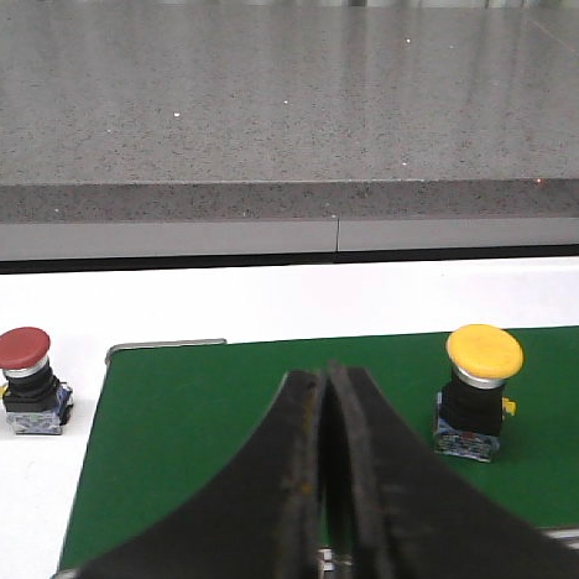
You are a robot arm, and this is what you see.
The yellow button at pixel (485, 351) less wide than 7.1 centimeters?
yes
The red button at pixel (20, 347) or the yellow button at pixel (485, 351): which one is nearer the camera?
the yellow button
